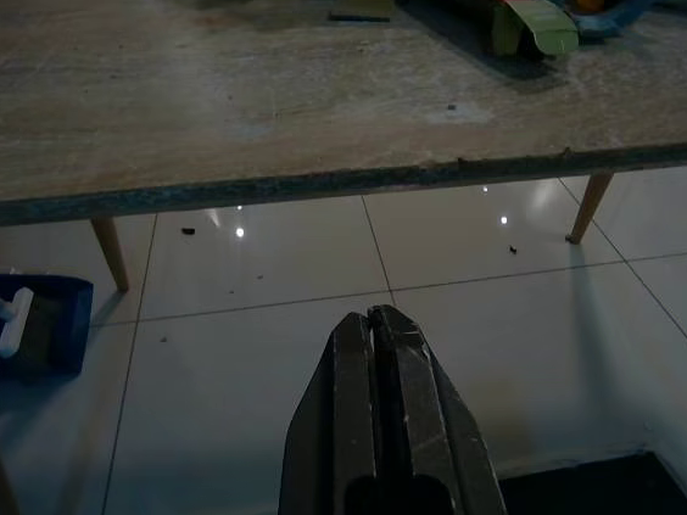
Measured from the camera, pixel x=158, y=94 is 26 cm away.
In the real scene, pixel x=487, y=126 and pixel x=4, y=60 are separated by 29 cm, point to point.
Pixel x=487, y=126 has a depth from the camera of 23 cm.
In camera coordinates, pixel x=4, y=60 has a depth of 30 cm.
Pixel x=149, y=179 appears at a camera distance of 20 cm.
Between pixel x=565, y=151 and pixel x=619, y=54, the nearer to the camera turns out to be pixel x=565, y=151.
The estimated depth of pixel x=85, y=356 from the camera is 103 cm.
